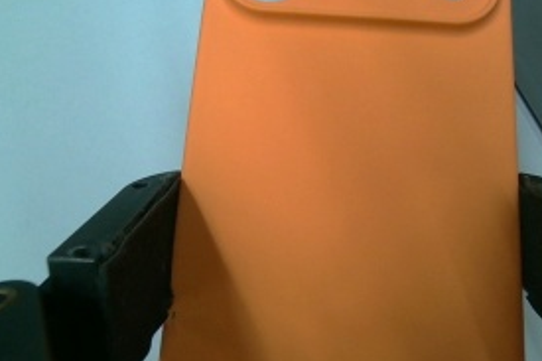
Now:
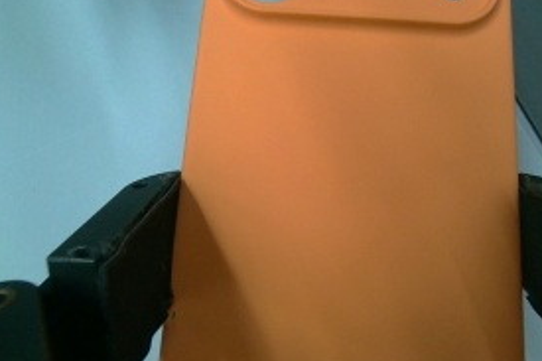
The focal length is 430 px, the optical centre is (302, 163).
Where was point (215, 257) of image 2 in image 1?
moved
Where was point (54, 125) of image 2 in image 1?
hidden
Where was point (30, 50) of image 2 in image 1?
[65, 148]
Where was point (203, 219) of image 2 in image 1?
moved
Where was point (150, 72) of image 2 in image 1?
hidden
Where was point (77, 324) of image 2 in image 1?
on the gripper
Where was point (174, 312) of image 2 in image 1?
on the gripper
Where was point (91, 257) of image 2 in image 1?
on the gripper
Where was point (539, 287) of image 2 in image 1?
on the gripper
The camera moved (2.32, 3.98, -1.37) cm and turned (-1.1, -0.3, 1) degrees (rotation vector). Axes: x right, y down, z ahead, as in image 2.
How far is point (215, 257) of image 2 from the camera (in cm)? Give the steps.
Same point in image 1: it moved, so can't triangulate
Depth by eye ≈ 8.1 cm
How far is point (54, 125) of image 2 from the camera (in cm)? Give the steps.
Same point in image 1: hidden, so can't triangulate
Depth by eye ≈ 16.7 cm
